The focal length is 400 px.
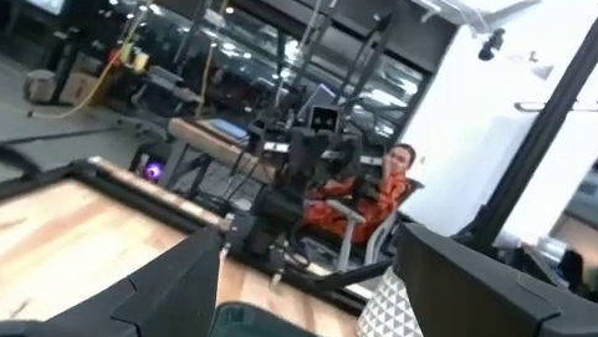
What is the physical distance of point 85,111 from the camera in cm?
451.6

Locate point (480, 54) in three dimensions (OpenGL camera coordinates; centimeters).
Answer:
(201.8, 127.8, -463.8)

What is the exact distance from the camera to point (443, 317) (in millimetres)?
85

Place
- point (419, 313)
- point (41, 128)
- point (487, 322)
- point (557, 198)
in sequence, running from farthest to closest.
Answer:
point (557, 198) → point (41, 128) → point (419, 313) → point (487, 322)

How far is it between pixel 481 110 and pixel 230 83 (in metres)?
2.858

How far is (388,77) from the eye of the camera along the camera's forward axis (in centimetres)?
487.8

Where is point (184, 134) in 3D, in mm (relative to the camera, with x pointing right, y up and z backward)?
(-577, 168, -1989)

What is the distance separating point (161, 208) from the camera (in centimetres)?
74.4

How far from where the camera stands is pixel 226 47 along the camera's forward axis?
469.9cm

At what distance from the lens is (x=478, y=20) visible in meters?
4.638

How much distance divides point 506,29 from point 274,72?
8.610 feet

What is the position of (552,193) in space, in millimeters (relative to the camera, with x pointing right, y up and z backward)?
(2467, -244, -4077)

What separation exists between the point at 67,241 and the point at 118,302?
529 mm

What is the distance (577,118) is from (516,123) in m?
0.611

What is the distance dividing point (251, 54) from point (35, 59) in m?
2.596

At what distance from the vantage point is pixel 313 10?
475.1 centimetres

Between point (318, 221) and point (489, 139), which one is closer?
point (318, 221)

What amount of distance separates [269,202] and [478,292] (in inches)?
25.64

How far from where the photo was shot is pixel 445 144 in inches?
183.40

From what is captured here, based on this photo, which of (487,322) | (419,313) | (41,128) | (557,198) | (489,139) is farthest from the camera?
(489,139)

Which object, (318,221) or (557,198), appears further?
(557,198)

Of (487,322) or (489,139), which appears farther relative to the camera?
(489,139)

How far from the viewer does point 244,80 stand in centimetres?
468.9
